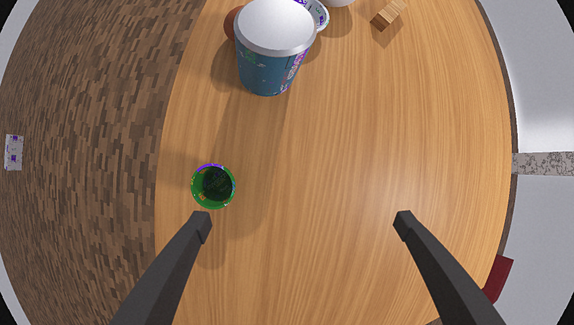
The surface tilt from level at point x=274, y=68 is 90 degrees.
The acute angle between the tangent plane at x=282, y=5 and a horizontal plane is 0 degrees.
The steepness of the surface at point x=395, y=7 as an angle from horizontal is 0 degrees.
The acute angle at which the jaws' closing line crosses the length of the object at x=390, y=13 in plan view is 51 degrees.
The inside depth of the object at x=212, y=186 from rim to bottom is 5.6 centimeters.
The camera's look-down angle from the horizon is 80 degrees.
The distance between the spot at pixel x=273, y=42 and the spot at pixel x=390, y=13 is 29.1 centimeters.
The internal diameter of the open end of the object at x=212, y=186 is 4.0 centimeters.
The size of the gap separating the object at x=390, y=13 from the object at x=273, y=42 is 19.4 centimeters.
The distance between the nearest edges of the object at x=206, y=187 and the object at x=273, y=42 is 9.5 centimeters.
